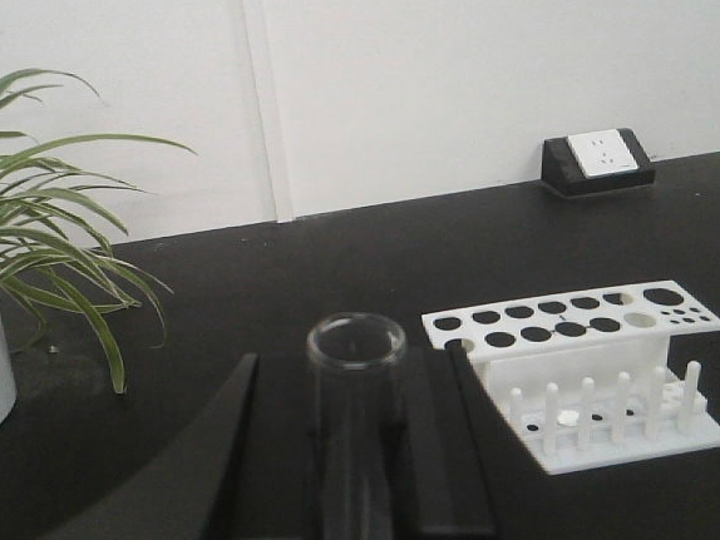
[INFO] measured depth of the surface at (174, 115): 34.7 in
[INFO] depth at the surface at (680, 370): 23.4 in
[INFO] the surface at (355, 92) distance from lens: 36.1 in
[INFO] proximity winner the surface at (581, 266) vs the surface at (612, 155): the surface at (581, 266)
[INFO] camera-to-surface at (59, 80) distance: 32.8 in
